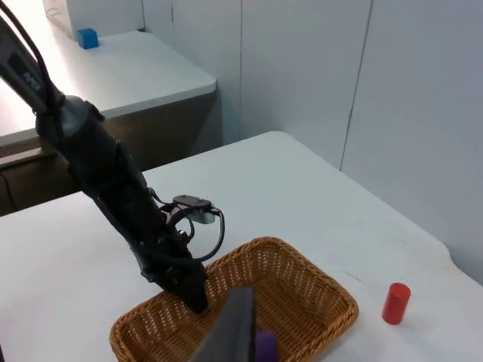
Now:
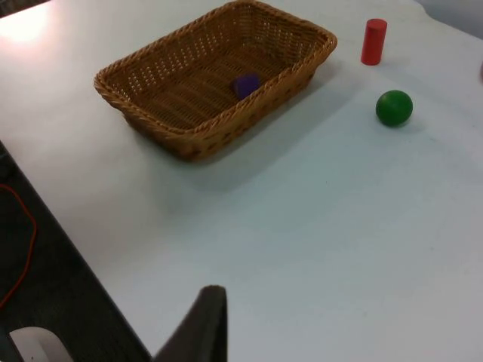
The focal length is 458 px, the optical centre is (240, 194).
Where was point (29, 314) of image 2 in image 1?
out of view
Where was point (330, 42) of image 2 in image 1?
[351, 311]
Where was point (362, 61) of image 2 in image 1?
[383, 318]
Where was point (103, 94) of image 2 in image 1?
[115, 354]
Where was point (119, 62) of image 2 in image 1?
[139, 308]
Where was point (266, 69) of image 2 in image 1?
[285, 313]
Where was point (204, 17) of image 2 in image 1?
[229, 255]
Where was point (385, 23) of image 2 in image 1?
[408, 290]
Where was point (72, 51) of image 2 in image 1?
[98, 260]
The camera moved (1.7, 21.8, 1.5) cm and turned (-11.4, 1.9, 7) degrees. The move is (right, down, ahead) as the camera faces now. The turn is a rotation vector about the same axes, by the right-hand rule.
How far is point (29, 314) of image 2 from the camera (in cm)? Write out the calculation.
In image 1: out of view, so can't triangulate
Estimated depth: about 124.7 cm
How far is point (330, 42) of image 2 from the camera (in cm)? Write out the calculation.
In image 1: (351, 311)
Lens distortion: small
With the camera's turn undone = (351, 311) rotated by (11.4, -1.9, -7) degrees = (340, 204)
Shift in y = 204 - 42 = 162 px
Pixels from centre = 204 - 194 = 10 px
Depth = (focal length * move down - pixels from centre * move ahead) / shift = (458 * 21.8 - 10 * 1.5) / 162 = (9984.4 - 15) / 162 = 9969.4 / 162 = 61.5 cm
